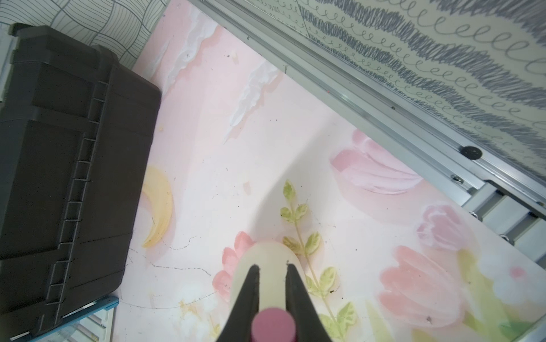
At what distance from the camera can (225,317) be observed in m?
0.291

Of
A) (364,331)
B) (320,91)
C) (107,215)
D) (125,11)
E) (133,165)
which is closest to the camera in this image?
(364,331)

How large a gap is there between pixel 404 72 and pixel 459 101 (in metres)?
0.062

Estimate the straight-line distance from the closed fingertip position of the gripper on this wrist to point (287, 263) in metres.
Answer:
0.166

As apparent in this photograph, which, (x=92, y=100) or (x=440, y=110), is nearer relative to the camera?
(x=440, y=110)

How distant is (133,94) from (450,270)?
0.504 m

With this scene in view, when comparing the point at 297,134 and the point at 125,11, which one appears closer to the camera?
the point at 297,134

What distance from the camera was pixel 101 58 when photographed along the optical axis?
289 mm

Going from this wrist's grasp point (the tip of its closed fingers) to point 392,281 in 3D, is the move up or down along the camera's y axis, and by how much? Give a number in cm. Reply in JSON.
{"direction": "down", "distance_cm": 6.9}

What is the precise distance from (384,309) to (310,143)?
201mm

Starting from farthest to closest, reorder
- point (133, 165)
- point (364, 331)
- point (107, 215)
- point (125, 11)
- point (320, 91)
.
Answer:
point (125, 11)
point (133, 165)
point (107, 215)
point (320, 91)
point (364, 331)

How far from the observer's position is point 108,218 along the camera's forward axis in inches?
13.25

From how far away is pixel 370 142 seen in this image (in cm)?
23.8

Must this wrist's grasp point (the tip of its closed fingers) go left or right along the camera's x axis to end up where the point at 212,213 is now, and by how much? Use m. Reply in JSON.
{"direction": "left", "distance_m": 0.097}

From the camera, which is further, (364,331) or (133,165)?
(133,165)

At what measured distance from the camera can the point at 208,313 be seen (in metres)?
0.303

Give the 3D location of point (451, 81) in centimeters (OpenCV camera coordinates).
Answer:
(17.7, -7.8, 18.7)

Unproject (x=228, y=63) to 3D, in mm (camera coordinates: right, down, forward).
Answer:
(-74, -171, 340)

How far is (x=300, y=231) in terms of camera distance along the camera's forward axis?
0.851 ft

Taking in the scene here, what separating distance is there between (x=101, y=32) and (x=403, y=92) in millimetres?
585

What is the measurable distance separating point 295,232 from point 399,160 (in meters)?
0.153

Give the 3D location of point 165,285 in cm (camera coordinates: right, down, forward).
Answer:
(-18.7, 19.8, 34.2)

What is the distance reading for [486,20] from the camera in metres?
0.127

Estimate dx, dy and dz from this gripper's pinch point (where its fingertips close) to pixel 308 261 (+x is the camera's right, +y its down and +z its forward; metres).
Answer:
(0.049, 0.065, 0.156)

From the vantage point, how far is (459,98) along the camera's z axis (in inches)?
7.78

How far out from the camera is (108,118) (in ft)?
1.013

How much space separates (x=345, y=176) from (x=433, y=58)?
0.137 meters
